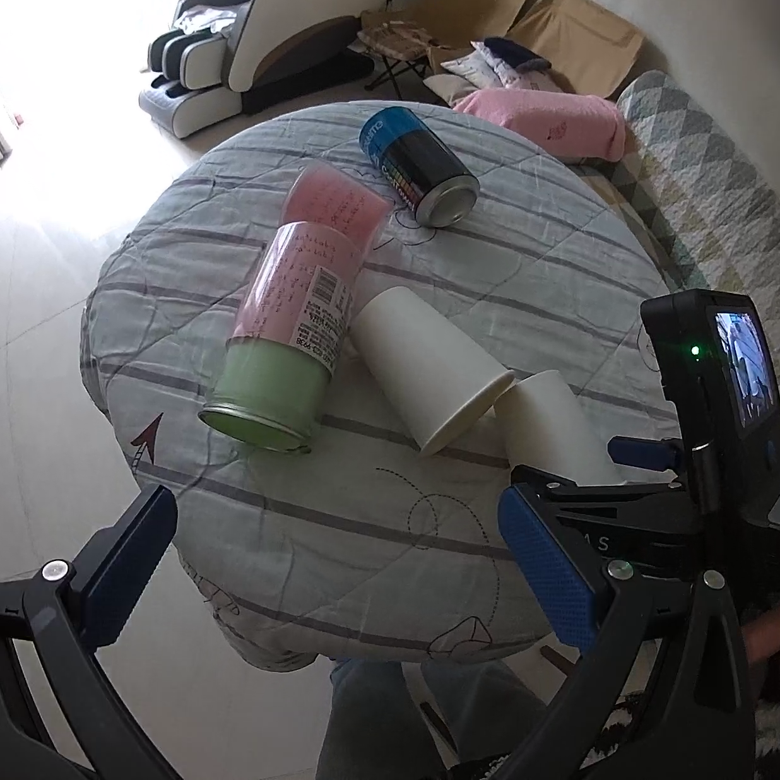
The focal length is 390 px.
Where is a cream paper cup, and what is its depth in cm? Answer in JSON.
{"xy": [439, 379], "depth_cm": 19.9}
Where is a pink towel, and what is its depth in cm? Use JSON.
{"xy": [572, 126], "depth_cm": 75.4}
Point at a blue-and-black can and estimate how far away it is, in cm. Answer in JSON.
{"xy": [436, 185], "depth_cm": 27.1}
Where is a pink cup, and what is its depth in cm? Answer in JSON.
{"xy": [324, 194], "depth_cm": 25.6}
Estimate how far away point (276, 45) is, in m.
1.174
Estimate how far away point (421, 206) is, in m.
0.288
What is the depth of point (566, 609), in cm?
6.4
